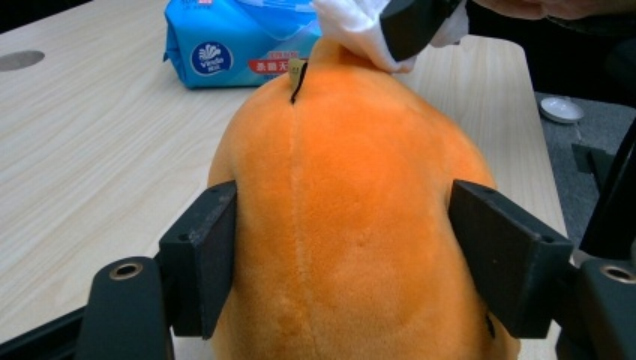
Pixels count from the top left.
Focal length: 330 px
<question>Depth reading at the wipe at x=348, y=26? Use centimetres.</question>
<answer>10.2 cm</answer>
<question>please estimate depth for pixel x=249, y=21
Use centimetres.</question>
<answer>26.8 cm</answer>
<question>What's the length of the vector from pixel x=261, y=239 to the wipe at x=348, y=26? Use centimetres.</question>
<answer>7.2 cm</answer>
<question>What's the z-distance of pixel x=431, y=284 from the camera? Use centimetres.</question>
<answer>6.8 cm</answer>
